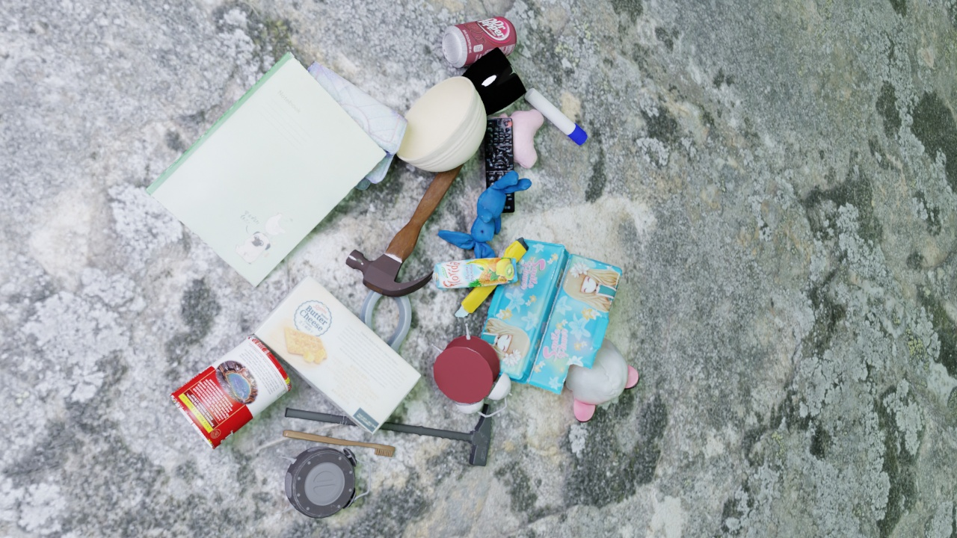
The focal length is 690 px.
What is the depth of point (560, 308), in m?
1.038
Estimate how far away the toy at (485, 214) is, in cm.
106.0
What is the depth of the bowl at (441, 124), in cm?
101.0
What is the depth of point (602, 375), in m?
1.102
